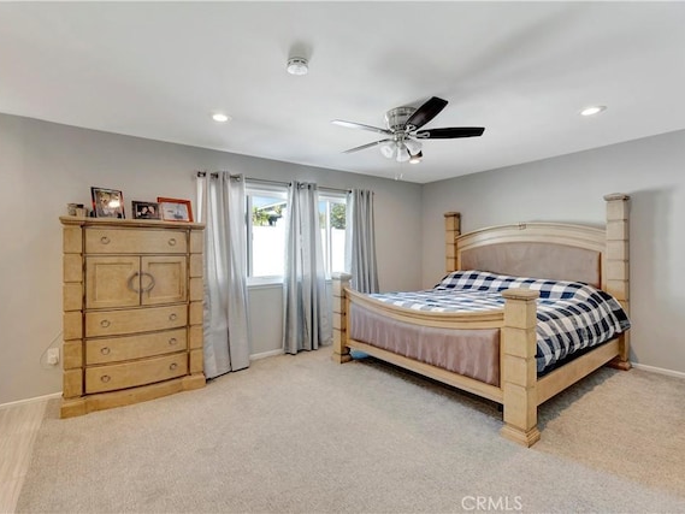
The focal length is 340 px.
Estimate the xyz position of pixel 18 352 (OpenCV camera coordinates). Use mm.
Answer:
(-2569, 753, 2614)

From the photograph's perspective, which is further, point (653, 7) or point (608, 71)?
point (608, 71)

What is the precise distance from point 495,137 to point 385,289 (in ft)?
8.12

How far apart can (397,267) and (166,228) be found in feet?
10.7

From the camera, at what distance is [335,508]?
65.2 inches

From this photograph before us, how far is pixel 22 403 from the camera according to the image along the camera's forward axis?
8.59 ft

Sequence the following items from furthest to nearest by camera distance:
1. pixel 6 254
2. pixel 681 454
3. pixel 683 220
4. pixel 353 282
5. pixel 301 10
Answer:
pixel 353 282
pixel 683 220
pixel 6 254
pixel 681 454
pixel 301 10

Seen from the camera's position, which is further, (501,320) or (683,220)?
(683,220)

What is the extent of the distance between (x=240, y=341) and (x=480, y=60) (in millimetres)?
3087

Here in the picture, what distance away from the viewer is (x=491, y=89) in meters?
2.32

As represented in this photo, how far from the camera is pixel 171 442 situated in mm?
2153

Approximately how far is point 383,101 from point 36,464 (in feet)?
10.3

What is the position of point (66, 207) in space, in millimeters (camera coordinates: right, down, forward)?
(-2285, -409, 2747)

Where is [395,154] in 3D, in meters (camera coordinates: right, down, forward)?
(0.40, -0.79, 2.68)

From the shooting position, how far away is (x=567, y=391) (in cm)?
294

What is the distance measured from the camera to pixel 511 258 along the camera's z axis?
4.23 m

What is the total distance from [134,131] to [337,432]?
2973mm

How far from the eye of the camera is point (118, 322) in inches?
103

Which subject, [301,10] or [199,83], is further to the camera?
[199,83]

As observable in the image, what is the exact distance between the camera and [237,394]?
2.87m

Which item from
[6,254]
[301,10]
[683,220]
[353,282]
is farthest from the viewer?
[353,282]

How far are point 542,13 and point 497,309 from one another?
1658mm

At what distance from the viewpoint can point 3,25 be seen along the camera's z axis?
157cm
